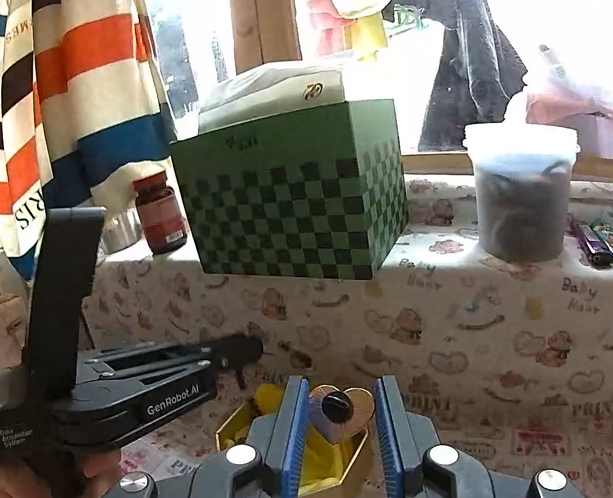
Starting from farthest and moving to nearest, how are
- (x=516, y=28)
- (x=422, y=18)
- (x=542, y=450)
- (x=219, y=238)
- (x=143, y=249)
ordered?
(x=422, y=18) → (x=516, y=28) → (x=143, y=249) → (x=219, y=238) → (x=542, y=450)

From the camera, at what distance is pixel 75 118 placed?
350 millimetres

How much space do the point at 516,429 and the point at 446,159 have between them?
29.3 centimetres

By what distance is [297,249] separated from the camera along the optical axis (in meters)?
0.29

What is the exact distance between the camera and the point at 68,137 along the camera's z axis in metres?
0.36

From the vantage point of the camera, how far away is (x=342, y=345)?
1.103 ft

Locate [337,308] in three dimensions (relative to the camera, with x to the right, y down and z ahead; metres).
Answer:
(0.028, 0.054, 0.321)

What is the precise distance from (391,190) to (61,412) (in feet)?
0.95

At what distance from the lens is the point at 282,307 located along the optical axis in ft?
1.15

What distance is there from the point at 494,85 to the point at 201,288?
0.55 meters

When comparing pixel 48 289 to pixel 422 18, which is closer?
pixel 48 289

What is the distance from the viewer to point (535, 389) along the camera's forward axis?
10.09 inches

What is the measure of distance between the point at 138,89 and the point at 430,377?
1.499 feet

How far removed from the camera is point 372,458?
25.2cm

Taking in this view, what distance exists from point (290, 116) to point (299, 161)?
33 millimetres

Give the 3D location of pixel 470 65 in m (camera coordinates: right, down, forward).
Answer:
(0.270, -0.328, 0.517)

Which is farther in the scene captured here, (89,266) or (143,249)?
(143,249)

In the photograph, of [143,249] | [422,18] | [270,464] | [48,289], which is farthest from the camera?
[422,18]

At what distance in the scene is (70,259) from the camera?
0.13 m

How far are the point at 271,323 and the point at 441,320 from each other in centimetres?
17.5

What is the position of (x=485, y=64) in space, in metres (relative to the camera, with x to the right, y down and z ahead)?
(0.292, -0.328, 0.503)

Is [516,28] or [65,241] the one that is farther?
[516,28]

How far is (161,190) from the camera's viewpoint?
0.43 meters
